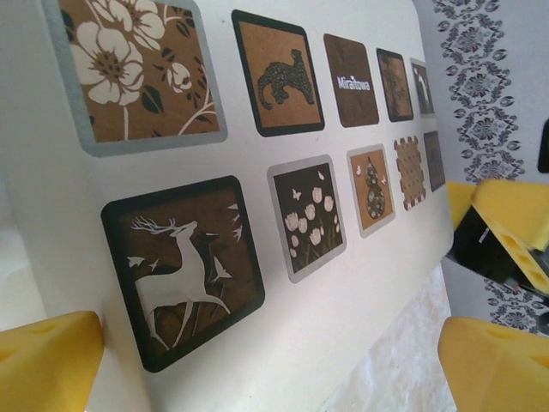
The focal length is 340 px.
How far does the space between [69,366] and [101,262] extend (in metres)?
0.028

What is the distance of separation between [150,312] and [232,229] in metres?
0.030

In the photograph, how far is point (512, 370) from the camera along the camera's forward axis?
0.068 metres

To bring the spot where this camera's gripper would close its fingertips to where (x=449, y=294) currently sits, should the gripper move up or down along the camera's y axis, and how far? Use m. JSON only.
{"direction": "down", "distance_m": 0.109}

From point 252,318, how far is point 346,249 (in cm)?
5.5

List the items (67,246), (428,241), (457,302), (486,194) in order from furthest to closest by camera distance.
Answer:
(457,302), (428,241), (486,194), (67,246)

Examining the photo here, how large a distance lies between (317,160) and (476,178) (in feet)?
1.499

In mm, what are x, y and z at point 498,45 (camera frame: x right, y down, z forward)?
(290, -207, 421)

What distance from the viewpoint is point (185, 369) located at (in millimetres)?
81

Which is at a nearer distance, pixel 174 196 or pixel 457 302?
pixel 174 196

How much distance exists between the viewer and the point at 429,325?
0.432 m

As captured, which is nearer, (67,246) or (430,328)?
(67,246)

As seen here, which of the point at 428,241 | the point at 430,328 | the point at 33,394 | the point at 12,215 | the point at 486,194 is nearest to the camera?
the point at 33,394

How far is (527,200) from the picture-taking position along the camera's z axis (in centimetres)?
15.7

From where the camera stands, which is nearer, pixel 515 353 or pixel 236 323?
pixel 515 353

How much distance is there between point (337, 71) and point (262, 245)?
0.084m

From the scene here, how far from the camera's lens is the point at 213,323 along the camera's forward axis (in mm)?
87

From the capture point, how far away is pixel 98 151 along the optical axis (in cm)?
7.0

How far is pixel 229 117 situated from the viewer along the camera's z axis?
9.5 centimetres

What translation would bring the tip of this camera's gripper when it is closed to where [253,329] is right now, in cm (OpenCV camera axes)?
(-0.5, 0.0, 0.3)

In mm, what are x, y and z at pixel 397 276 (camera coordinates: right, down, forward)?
(65, 34, 169)

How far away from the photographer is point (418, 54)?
0.217m

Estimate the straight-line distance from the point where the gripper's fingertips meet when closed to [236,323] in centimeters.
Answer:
1.0

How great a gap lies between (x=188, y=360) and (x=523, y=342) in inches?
3.02

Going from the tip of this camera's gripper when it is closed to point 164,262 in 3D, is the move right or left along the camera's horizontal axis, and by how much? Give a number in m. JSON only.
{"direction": "left", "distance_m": 0.025}

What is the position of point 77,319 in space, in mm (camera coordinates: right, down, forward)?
(-48, 28, 85)

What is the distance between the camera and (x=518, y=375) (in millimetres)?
66
